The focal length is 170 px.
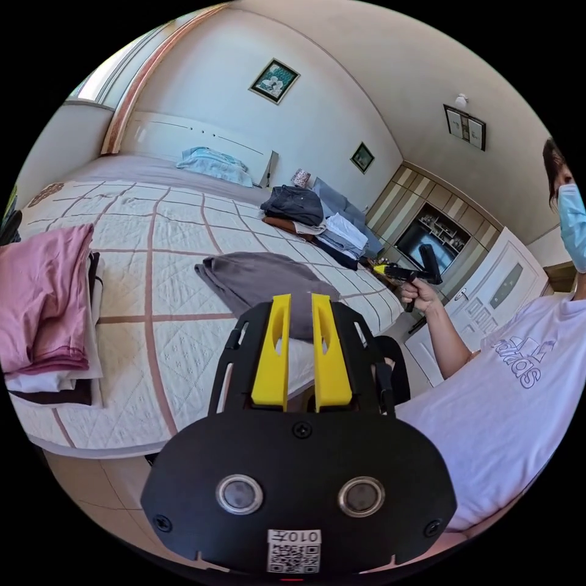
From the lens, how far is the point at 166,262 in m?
0.302

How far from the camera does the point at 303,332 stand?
1.175 ft

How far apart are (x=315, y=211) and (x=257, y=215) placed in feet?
1.054

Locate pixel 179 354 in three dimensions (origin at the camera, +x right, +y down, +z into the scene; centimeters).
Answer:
(-16.5, 7.9, 20.5)

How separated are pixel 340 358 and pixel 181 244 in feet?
1.523

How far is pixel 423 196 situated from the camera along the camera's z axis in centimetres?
289.7

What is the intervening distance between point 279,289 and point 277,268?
92mm

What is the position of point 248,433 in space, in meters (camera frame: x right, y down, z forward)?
(-0.015, 0.044, 0.045)

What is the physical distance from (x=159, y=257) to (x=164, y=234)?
0.389 feet

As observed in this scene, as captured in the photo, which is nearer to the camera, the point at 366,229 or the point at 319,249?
the point at 319,249

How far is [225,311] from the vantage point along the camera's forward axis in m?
0.302

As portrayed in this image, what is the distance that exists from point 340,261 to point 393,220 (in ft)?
12.288

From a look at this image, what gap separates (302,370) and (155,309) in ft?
0.971

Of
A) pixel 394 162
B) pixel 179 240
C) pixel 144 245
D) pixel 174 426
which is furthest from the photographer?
pixel 394 162

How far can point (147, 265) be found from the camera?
0.267 m

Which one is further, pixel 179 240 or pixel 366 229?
pixel 366 229

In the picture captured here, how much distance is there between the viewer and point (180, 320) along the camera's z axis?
9.36 inches

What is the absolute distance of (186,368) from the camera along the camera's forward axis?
0.201 metres

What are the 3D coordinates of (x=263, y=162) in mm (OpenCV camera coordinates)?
(-420, -1822, 1834)

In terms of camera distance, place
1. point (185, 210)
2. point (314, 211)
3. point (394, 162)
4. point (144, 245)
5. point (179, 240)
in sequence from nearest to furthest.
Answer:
point (144, 245) → point (179, 240) → point (185, 210) → point (314, 211) → point (394, 162)

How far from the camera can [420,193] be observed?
293.2 centimetres

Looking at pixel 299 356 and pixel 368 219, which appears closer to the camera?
pixel 299 356

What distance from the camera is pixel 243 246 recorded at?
0.523 m
